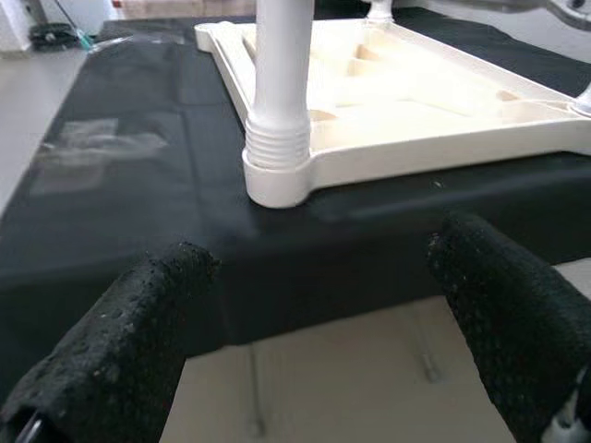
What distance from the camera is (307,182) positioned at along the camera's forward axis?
299 millimetres

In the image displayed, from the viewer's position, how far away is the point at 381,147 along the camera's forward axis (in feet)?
0.994

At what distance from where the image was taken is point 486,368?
0.251ft

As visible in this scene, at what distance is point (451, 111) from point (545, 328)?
0.433 m

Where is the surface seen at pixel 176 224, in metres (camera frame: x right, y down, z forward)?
(-0.096, 0.002, 0.291)

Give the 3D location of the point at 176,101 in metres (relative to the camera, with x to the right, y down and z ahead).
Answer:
(-0.159, -0.153, 0.481)

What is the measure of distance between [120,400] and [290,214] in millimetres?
243

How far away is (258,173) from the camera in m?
0.283

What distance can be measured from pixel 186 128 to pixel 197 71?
0.199 metres

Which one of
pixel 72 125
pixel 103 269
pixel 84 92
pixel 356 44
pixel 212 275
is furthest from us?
pixel 356 44

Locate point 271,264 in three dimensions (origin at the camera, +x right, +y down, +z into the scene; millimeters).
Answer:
(-22, 31, 274)

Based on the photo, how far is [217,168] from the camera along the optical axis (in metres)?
0.357

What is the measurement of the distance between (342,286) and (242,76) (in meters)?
0.288

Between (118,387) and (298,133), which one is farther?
(298,133)

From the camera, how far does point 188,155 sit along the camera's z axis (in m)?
0.375

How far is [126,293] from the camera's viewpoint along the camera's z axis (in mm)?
69

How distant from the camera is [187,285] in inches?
3.36

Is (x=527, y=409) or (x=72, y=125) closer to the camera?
(x=527, y=409)

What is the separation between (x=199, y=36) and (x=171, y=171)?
409 millimetres

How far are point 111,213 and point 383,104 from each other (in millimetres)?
326

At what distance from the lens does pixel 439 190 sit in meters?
0.324

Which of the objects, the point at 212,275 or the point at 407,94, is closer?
the point at 212,275

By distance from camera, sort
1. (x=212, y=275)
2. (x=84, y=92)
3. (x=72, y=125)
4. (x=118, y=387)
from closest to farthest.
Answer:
(x=118, y=387) → (x=212, y=275) → (x=72, y=125) → (x=84, y=92)
